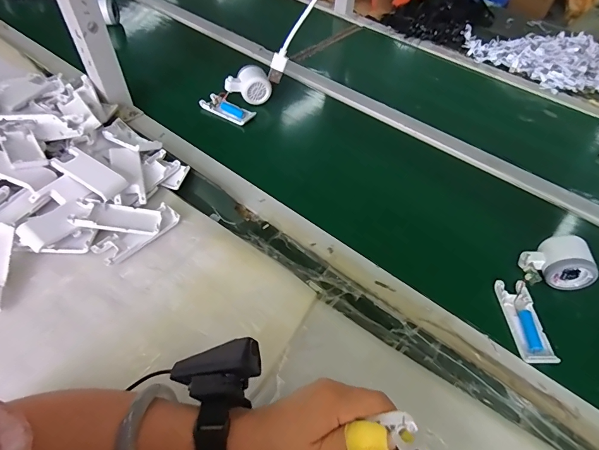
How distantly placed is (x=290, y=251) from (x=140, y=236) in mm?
193

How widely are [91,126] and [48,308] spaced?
28.0 cm

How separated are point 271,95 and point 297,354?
505mm

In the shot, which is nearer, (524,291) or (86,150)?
(524,291)

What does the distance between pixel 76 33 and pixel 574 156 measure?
35.52 inches

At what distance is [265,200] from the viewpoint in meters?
0.551

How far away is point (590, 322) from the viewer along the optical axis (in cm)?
46.3

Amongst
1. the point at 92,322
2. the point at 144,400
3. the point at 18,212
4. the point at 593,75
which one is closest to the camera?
the point at 144,400

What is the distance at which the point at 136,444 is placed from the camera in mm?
278

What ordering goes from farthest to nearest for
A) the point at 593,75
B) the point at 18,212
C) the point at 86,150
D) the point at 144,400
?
the point at 593,75
the point at 86,150
the point at 18,212
the point at 144,400

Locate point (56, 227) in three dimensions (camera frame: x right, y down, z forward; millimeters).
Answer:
(-293, 3, 461)

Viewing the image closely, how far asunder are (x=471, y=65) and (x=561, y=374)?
28.74 inches

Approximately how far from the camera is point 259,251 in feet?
1.586

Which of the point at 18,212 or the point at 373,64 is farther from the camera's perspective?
the point at 373,64

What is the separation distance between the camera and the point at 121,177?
496 mm

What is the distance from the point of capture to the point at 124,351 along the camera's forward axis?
0.401m

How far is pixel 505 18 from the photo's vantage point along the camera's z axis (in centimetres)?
104.9

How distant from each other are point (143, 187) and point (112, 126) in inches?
5.88

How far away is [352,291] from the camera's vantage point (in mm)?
457

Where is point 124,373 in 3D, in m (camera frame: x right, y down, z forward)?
(-0.177, 0.150, 0.387)

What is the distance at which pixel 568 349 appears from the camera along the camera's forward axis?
44.5 centimetres

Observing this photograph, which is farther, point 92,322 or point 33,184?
point 33,184

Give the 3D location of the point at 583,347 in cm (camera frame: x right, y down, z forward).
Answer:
(35.6, 15.4, 44.3)
